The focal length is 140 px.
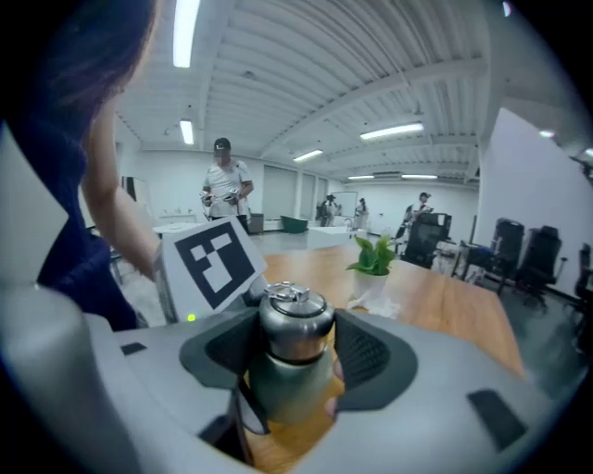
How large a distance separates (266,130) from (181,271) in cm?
371.1

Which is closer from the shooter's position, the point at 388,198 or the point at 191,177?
the point at 191,177

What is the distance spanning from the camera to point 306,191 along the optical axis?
4.840 metres

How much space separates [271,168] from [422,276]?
4756mm

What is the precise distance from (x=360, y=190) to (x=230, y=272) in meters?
5.850

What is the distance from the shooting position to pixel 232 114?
2014 millimetres

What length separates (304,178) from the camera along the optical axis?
4744 mm

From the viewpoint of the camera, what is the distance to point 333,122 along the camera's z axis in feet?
7.400

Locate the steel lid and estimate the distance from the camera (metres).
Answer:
(294,321), 0.075 metres

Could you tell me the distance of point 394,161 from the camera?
351.0cm

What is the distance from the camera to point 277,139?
3015mm

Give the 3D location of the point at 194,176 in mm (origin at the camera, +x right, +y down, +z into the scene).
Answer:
(-2883, -1724, 3189)

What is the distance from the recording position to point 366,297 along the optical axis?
336 millimetres

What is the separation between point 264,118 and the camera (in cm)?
227.3

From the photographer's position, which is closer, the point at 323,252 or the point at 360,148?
the point at 323,252

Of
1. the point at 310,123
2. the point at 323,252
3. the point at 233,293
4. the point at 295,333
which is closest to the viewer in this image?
the point at 295,333

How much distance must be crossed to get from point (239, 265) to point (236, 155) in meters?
4.967

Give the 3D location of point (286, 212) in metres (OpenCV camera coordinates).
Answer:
(-0.381, -0.896, 4.811)
